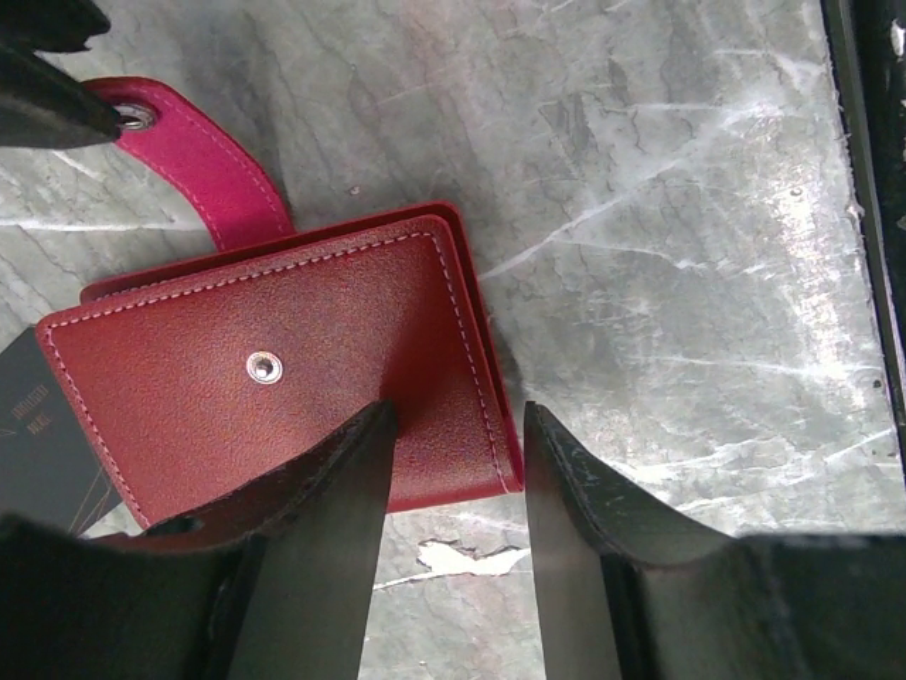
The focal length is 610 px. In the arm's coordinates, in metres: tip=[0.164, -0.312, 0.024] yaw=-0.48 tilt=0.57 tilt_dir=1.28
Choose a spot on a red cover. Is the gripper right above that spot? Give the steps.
Red cover: pixel (351, 298)
Spot straight below the gripper: (456, 415)
Gap right in the picture: about -0.023 m
Gap up in the picture: about 0.030 m
Picture right, in the arm's axes = (cos(yaw), sin(yaw)) = (cos(-0.48), sin(-0.48)) = (0.887, -0.462)
Picture up, in the arm's axes = (-sin(yaw), cos(yaw)) = (0.462, 0.887)
Move = gap right * picture right + gap up * picture up = -0.023 * (0.887, -0.462) + 0.030 * (0.462, 0.887) = (-0.007, 0.037) m
New position = tip + move = (0.164, -0.312) + (-0.007, 0.037) = (0.157, -0.275) m
Length of the move = sqrt((-0.007)^2 + 0.037^2) = 0.038 m
Lined up (within 0.02 m)? 0.038 >= 0.02, so no
